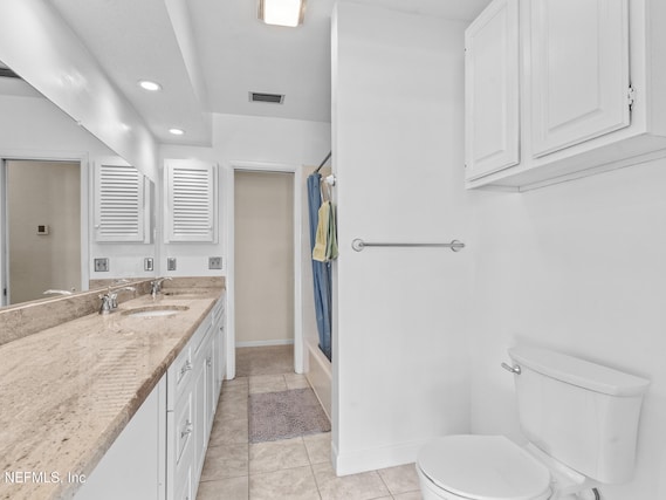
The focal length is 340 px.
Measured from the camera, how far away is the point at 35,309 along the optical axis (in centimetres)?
138

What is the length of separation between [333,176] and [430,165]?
55 cm

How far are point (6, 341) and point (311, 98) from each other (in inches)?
98.1

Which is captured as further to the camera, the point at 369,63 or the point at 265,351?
the point at 265,351

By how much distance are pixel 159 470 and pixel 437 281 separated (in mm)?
1490

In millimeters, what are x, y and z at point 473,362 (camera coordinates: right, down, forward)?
(795, 636, 1947)

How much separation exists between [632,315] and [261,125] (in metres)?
2.98

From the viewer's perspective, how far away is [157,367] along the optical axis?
3.19 ft

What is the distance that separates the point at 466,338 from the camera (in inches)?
76.8

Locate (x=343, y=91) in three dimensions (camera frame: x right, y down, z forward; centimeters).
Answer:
(5, -82, 179)

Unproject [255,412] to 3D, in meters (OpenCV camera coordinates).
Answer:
(-0.55, 1.16, 2.46)

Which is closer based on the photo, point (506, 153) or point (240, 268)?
point (506, 153)

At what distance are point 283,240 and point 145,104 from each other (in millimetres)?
2299

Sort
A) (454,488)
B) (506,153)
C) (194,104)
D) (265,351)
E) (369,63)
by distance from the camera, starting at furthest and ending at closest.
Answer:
1. (265,351)
2. (194,104)
3. (369,63)
4. (506,153)
5. (454,488)

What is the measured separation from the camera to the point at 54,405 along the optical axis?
28.7 inches

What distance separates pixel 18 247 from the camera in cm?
127

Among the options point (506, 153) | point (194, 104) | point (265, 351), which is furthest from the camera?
point (265, 351)

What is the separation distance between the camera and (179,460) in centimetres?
121

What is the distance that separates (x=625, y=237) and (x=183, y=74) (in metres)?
2.18

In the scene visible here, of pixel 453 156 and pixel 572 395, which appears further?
pixel 453 156

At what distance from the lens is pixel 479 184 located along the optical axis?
1569 millimetres

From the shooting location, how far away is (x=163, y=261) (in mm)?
2985

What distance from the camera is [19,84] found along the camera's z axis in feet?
4.10
